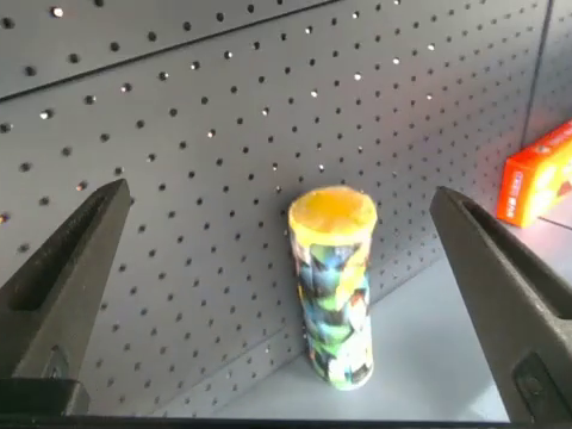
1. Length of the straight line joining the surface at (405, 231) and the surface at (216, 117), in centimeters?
The distance is about 30.6 centimeters.
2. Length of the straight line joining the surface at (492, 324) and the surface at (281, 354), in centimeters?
The distance is about 36.8 centimeters.
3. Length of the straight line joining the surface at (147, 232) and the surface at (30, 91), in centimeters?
The distance is about 12.3 centimeters.
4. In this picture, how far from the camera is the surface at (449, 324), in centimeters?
Around 47.7 centimeters.
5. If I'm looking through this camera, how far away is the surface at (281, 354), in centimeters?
Depth: 43.9 centimeters.
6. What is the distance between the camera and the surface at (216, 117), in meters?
Roughly 0.290 meters.
